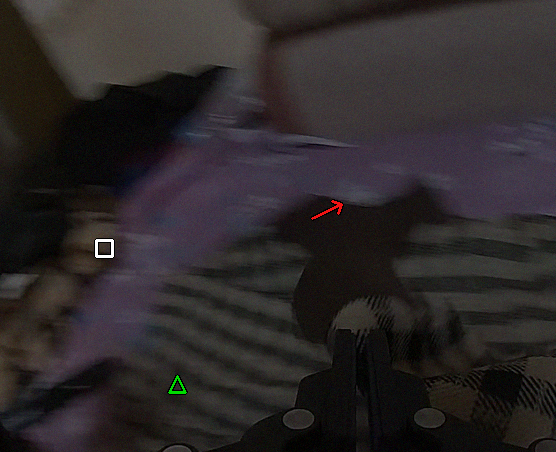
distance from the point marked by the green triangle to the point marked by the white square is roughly 361 millimetres
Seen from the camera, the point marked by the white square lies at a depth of 609 millimetres.
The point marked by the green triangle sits 325 millimetres from the camera.
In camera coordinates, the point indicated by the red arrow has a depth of 384 millimetres.
